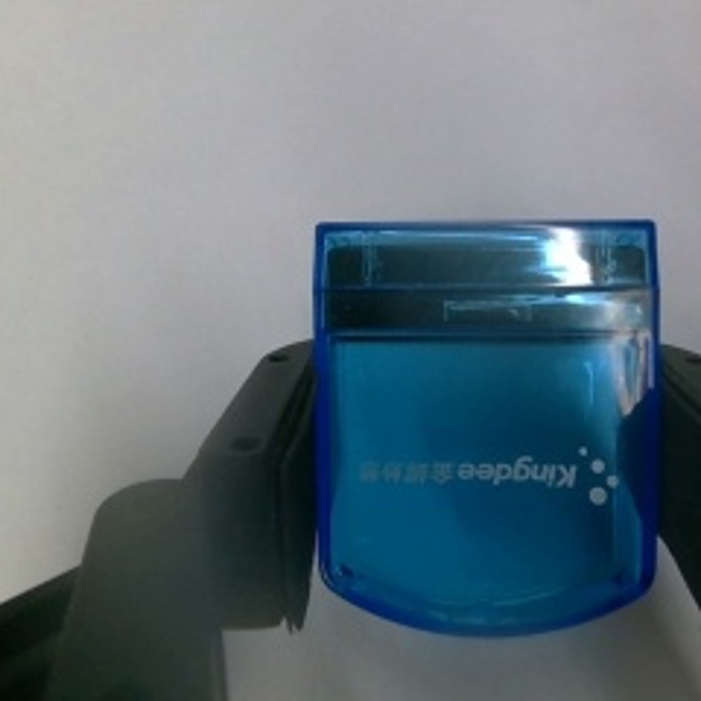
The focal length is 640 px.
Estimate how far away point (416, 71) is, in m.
0.16
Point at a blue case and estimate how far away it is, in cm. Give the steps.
Location: (489, 325)
Edge pixels: (487, 223), (487, 635)
Apparent size = 635 - 223 = 412 px
Actual size ~ 5.3 cm
Distance from the camera = focal length * actual size / apparent size = 640 * 5.3 / 412 = 8.2 cm
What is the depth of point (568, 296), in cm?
8.4
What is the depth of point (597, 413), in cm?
8.2
